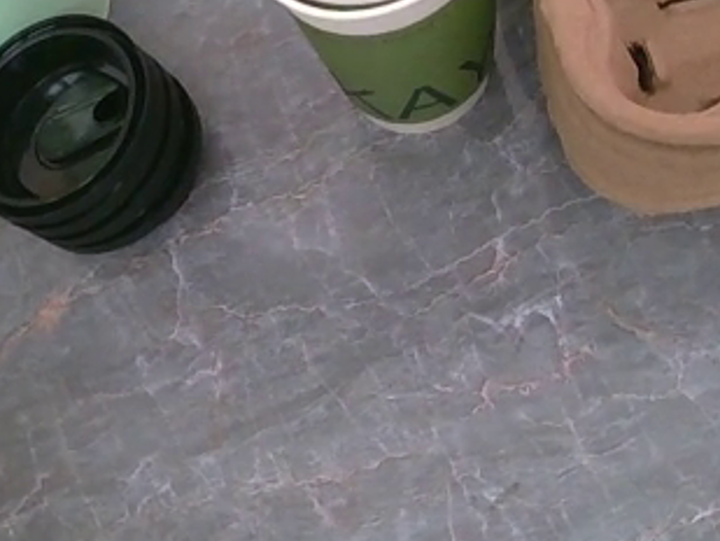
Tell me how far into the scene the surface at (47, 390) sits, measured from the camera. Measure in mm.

about 385 mm

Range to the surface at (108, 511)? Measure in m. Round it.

about 0.36 m

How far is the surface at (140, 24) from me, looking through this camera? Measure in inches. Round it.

about 17 in

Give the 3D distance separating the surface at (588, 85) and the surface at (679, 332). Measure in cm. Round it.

about 11 cm

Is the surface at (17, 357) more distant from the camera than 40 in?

no

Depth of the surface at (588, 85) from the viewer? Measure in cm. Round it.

about 27 cm

